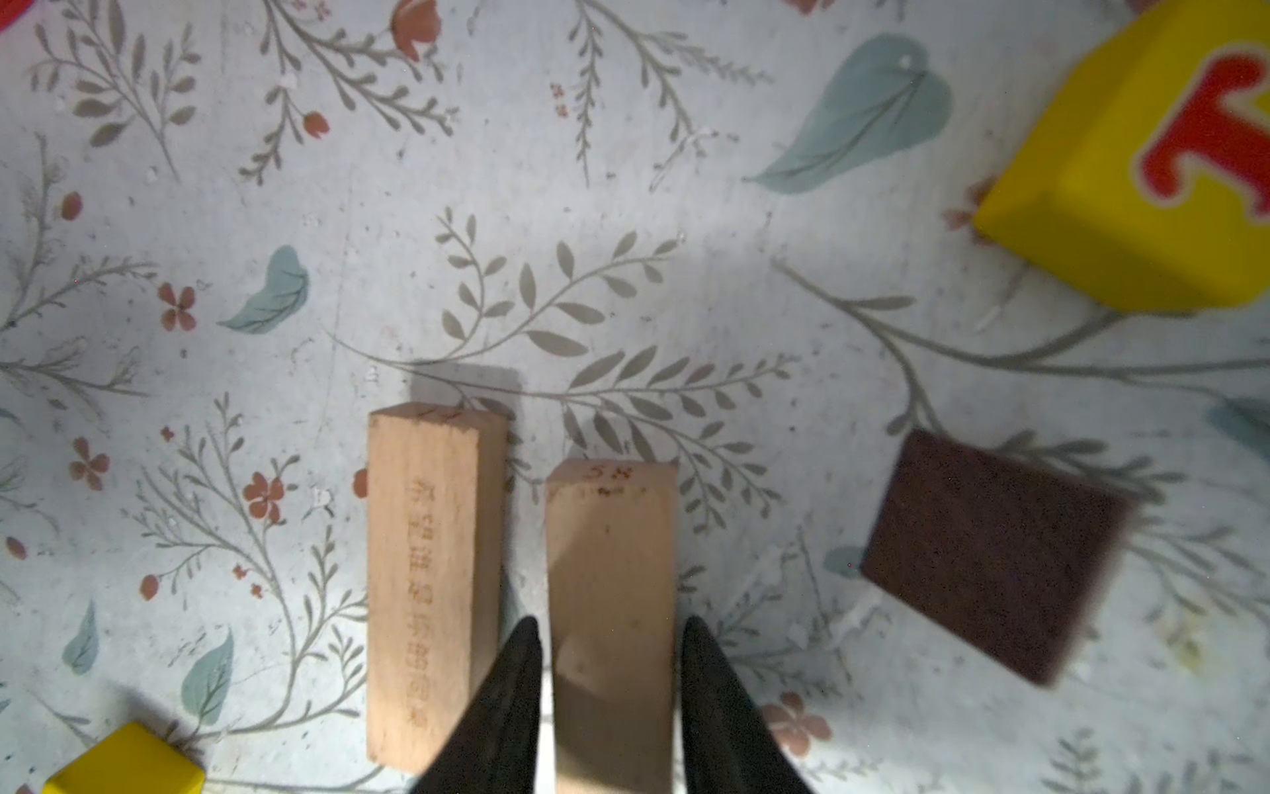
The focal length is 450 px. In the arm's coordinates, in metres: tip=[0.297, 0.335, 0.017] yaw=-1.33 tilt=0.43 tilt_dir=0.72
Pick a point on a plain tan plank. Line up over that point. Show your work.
Plain tan plank: at (438, 450)
Going straight down, the gripper lands at: (607, 643)
Gap right in the image ≈ -0.031 m
Gap up in the image ≈ 0.040 m
Image right, in the arm's axes = (cos(yaw), sin(yaw)) = (cos(-1.33), sin(-1.33)) = (0.238, -0.971)
Image up, in the arm's axes = (-sin(yaw), cos(yaw)) = (0.971, 0.238)
Move = gap right × image right + gap up × image up = -0.031 × (0.238, -0.971) + 0.040 × (0.971, 0.238) = (0.031, 0.040) m
Target = tip + move = (0.297, 0.335) + (0.031, 0.040) = (0.328, 0.375) m
Distance to move = √(0.031² + 0.040²) = 0.051 m
Lined up before the move (within 0.02 m)? 0.051 ≥ 0.02, so no
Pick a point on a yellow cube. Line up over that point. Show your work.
Yellow cube: at (1131, 196)
Going straight down, the gripper lands at: (607, 643)
Gap right in the image ≈ 0.073 m
Gap up in the image ≈ 0.077 m
Image right, in the arm's axes = (cos(yaw), sin(yaw)) = (cos(-1.33), sin(-1.33)) = (0.238, -0.971)
Image up, in the arm's axes = (-sin(yaw), cos(yaw)) = (0.971, 0.238)
Move = gap right × image right + gap up × image up = 0.073 × (0.238, -0.971) + 0.077 × (0.971, 0.238) = (0.092, -0.053) m
Target = tip + move = (0.297, 0.335) + (0.092, -0.053) = (0.389, 0.282) m
Distance to move = √(0.092² + (-0.053)²) = 0.106 m
Lined up before the move (within 0.02 m)? 0.106 ≥ 0.02, so no
